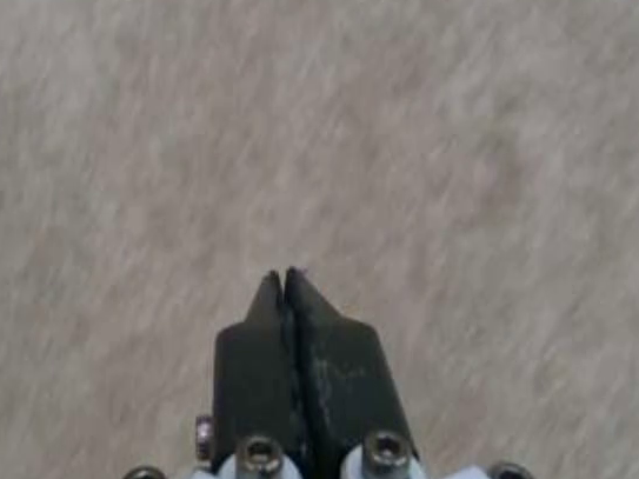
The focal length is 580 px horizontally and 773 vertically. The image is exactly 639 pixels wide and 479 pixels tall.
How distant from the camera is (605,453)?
0.697ft

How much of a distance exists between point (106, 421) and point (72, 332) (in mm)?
35

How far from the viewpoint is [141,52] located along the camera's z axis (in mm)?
288

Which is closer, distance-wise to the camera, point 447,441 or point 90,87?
point 447,441

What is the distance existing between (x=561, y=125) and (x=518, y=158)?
0.024m

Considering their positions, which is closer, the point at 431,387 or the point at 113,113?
the point at 431,387

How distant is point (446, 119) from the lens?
0.893ft

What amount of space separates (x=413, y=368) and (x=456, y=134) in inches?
3.44

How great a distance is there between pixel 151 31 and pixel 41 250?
106mm

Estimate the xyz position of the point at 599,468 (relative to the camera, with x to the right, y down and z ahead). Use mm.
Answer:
(96, 60, 210)

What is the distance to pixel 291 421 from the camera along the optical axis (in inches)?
3.94

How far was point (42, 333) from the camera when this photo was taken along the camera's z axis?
0.224m

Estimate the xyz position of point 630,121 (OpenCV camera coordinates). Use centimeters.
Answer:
(13.0, -3.6, 27.2)

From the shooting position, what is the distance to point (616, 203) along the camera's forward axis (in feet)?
0.837

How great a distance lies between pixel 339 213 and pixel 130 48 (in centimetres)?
12.9

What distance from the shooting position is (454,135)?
0.882 feet

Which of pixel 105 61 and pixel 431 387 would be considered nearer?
pixel 431 387

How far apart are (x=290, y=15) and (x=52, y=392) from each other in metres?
0.179

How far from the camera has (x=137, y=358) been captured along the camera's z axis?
221 millimetres

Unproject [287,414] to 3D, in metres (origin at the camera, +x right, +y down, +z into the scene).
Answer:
(-0.006, 0.023, 0.101)

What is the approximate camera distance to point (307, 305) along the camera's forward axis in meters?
0.127
